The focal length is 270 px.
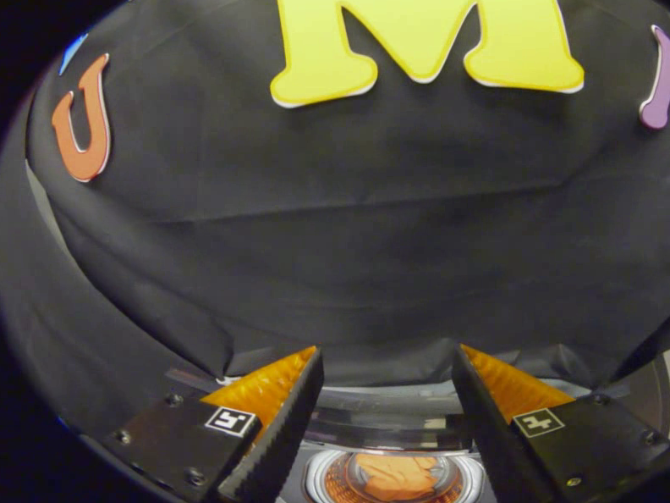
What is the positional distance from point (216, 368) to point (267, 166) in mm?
1043

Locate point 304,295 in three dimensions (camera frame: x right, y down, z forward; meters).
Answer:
(-0.068, 0.108, 0.588)

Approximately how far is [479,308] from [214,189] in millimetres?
616

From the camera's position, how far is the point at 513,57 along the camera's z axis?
0.168m

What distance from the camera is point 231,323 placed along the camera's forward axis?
2.604 feet

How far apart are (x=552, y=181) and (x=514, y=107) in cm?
15.1

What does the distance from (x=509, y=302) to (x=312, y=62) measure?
658 mm

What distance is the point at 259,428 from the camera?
7.5cm

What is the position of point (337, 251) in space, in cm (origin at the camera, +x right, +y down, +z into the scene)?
(0.5, -0.1, 45.8)

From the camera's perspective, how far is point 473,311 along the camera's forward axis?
1.896ft

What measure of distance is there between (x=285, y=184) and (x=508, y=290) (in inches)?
19.75

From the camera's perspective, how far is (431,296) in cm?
53.8

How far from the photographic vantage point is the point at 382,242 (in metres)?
0.428

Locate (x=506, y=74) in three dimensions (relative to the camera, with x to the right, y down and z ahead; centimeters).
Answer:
(17.1, -22.7, 18.8)

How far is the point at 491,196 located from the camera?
0.329 metres

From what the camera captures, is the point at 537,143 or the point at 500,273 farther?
the point at 500,273

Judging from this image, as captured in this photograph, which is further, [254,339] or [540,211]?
[254,339]

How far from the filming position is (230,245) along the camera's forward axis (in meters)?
0.487

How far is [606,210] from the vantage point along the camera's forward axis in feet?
0.978

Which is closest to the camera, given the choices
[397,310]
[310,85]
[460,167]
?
[310,85]

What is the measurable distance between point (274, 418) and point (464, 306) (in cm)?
58.3

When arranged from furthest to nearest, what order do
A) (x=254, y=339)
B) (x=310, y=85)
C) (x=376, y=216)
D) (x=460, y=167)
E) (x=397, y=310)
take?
(x=254, y=339), (x=397, y=310), (x=376, y=216), (x=460, y=167), (x=310, y=85)

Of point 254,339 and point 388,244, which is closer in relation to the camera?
point 388,244
